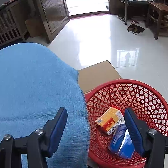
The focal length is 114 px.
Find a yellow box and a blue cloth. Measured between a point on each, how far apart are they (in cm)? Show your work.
Yellow box: at (110, 120), depth ≈ 31.1 cm
Blue cloth: at (21, 79), depth ≈ 30.1 cm
Difference in the image plane ≈ 29.7 cm
Depth difference = 31.1 − 30.1 = 1.0 cm
Total distance = √(difference in the image plane² + depth difference²) = √(29.7² + 1.0²) = 29.7 cm
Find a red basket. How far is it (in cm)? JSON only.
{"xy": [156, 99], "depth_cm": 27.1}
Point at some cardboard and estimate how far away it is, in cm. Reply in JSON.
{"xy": [97, 73], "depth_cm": 49.5}
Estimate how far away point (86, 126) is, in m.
0.22
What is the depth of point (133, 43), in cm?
137.3
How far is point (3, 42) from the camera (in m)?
1.57
